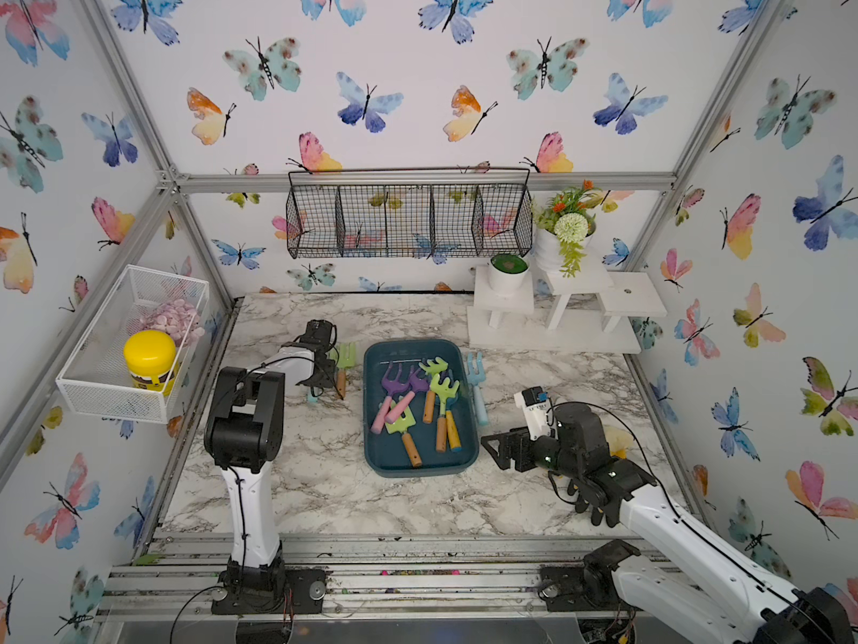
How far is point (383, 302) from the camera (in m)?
1.250
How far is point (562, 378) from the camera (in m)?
1.064
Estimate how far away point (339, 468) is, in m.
0.908
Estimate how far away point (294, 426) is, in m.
0.975
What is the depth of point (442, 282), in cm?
126.1
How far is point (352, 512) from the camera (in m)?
0.846
